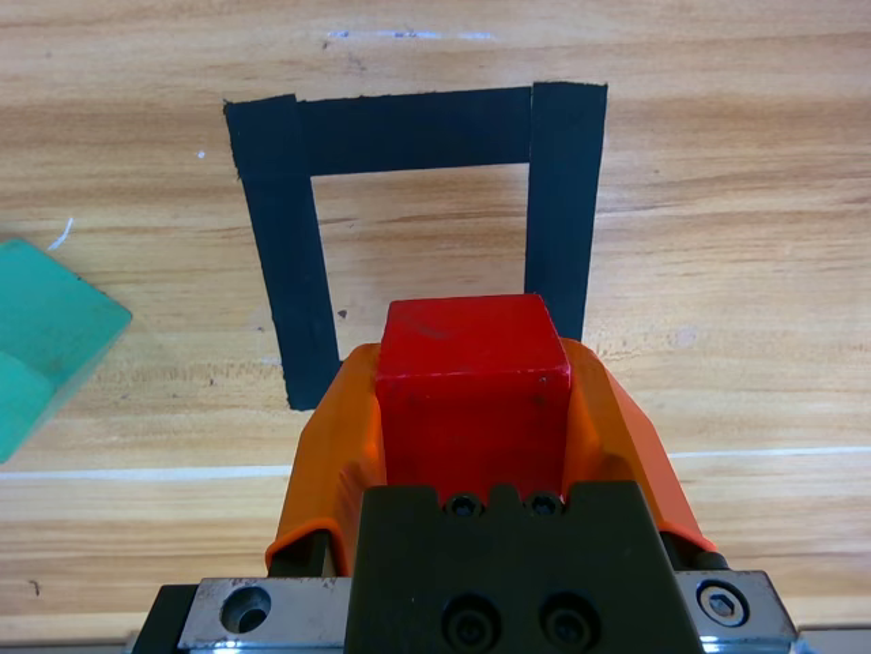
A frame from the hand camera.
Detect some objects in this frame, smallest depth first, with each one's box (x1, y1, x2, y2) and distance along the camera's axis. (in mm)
- black tape square: [225, 83, 607, 410]; 148 mm
- green block: [0, 240, 131, 462]; 150 mm

